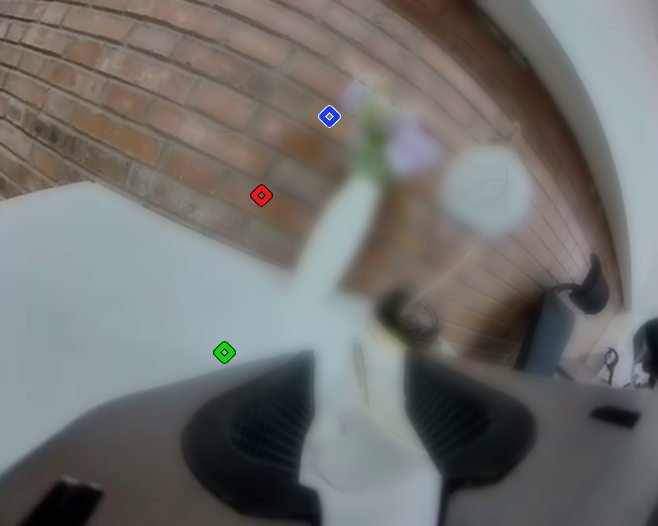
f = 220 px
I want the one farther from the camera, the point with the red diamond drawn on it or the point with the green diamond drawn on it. The point with the red diamond drawn on it.
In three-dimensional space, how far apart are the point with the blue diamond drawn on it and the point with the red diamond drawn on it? 18.2 cm.
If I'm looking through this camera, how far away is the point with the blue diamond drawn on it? 34.1 cm.
